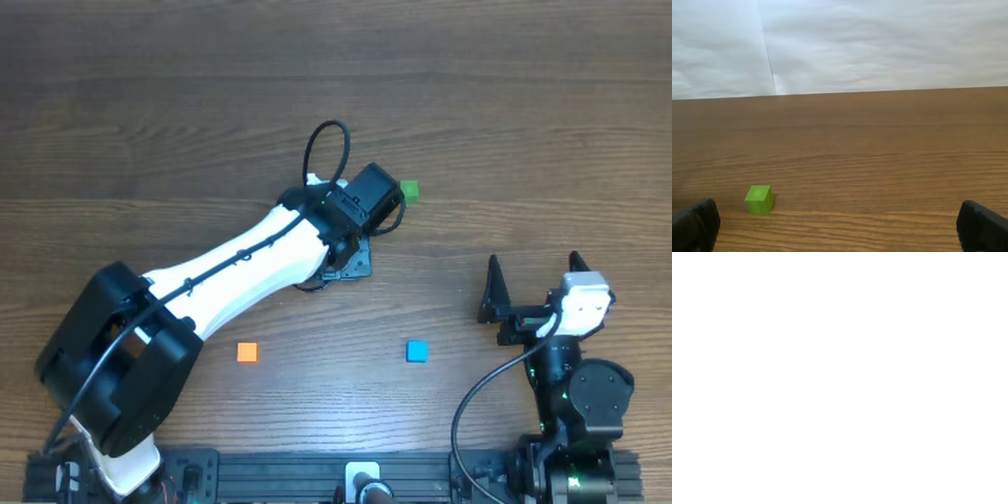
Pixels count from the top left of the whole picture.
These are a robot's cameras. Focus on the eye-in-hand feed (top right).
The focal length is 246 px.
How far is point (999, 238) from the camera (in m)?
0.069
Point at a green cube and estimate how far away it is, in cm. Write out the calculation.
Location: (759, 200)
Endpoints: (745, 200), (774, 200)
Span in the image = 774 - 745 = 29 px
Actual span ≈ 3.7 cm
Depth = focal length × actual span / span in the image = 246 × 3.7 / 29 = 31.4 cm
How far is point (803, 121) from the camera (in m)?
0.525
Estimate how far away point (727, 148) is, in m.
0.457
